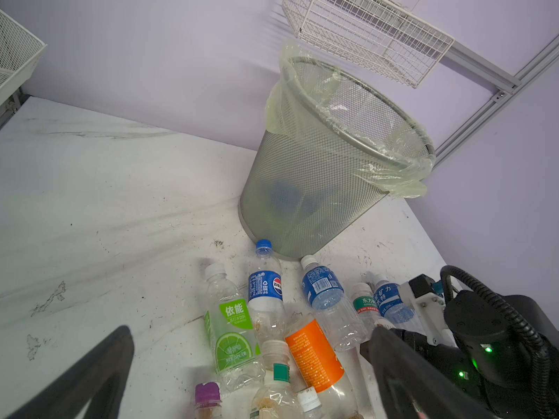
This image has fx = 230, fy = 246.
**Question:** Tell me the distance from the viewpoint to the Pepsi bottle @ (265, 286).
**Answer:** From the look of it, the Pepsi bottle @ (265, 286) is 37.9 cm from the camera.

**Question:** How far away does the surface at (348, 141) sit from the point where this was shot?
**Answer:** The camera is separated from the surface at (348, 141) by 28.7 cm.

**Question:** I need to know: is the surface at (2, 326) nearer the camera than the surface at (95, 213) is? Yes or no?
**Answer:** Yes.

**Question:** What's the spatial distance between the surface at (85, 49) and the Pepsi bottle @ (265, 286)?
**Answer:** The segment joining the surface at (85, 49) and the Pepsi bottle @ (265, 286) has a length of 57.2 cm.

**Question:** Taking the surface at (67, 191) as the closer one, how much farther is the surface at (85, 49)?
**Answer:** The distance from the camera to the surface at (85, 49) minus the distance to the surface at (67, 191) comes out to 6.8 cm.

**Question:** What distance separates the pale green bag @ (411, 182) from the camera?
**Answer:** The pale green bag @ (411, 182) is at a depth of 33.6 cm.

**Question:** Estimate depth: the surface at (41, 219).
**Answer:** Measured from the camera, the surface at (41, 219) is 33.0 cm away.

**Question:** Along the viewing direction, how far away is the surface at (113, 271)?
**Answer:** From the look of it, the surface at (113, 271) is 33.7 cm from the camera.

